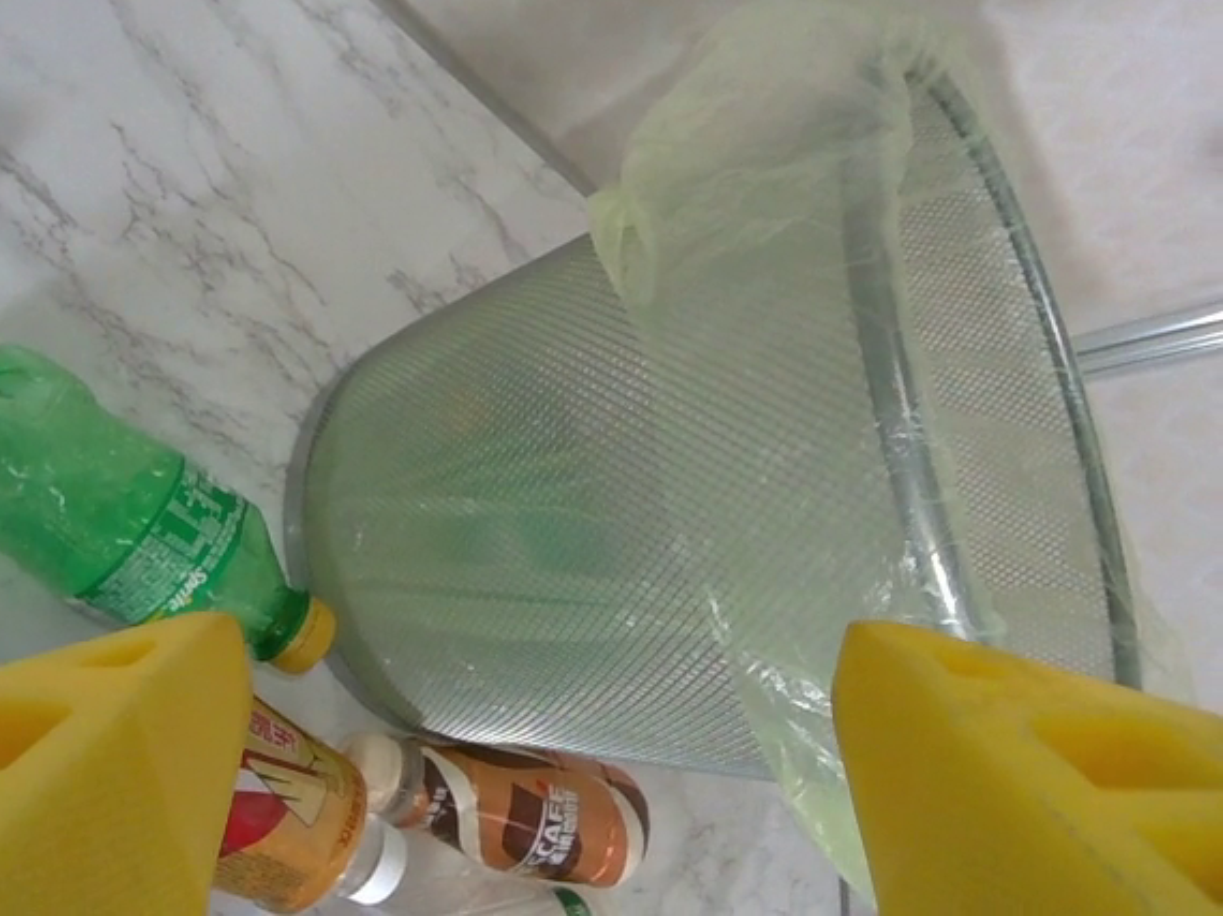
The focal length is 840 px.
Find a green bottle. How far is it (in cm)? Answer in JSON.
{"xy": [93, 500], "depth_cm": 26.8}
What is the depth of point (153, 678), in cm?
7.5
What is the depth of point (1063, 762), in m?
0.065
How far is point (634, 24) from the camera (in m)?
0.543
